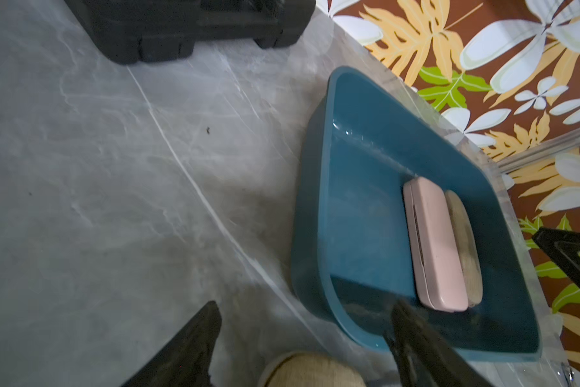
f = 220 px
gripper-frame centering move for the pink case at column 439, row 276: 16.0 centimetres right, then 11.4 centimetres down
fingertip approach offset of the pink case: 12.6 centimetres
